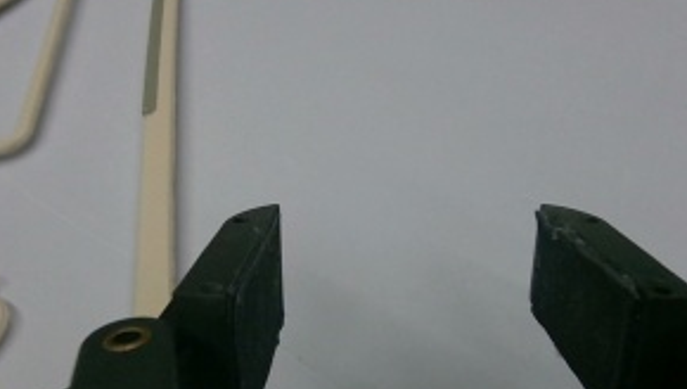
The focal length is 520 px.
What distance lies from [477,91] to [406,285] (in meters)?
0.11

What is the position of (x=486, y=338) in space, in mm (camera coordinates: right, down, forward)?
(42, 42, 149)

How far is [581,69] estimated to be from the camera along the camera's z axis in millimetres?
238

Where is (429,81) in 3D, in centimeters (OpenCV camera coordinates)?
(4.0, -5.2, 23.9)

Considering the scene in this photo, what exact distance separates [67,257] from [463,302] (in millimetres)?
135

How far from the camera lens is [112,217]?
0.630 ft

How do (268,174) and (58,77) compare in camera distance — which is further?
(58,77)

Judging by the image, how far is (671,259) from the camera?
0.16m

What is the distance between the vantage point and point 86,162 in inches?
8.43

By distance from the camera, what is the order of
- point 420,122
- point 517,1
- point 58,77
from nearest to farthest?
point 420,122, point 58,77, point 517,1

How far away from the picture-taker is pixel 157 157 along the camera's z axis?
21.3 cm

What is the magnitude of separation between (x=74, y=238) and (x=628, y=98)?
0.757ft

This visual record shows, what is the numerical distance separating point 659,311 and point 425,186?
12.9 centimetres

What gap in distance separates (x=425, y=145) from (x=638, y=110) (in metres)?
0.09

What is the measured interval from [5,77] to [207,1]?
0.375 ft

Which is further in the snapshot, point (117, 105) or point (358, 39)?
point (358, 39)

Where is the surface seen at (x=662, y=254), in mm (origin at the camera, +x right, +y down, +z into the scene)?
(104, 20, 163)

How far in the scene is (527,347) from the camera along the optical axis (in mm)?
146

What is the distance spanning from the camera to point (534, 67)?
24.2 centimetres

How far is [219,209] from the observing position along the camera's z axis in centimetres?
19.1

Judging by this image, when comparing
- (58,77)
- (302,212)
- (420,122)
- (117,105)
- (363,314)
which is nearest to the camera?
(363,314)

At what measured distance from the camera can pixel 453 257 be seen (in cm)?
16.9

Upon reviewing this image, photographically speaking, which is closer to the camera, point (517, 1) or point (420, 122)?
point (420, 122)
